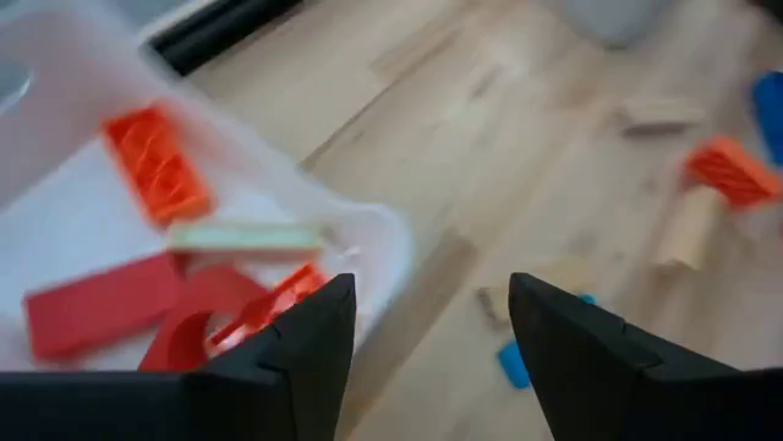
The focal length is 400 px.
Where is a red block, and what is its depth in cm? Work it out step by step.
Pixel: (91, 311)
Opposite edges: (95, 275), (115, 340)
Apparent size = sqrt((115 - 95)^2 + (340 - 275)^2) = 68 px
Real size: about 3.2 cm
Distance = focal length * real size / apparent size = 400 * 3.2 / 68 = 18.8 cm
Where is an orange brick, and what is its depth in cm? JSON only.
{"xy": [718, 164], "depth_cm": 32.2}
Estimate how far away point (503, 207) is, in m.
0.29
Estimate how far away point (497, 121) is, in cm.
31.1
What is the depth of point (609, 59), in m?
0.37
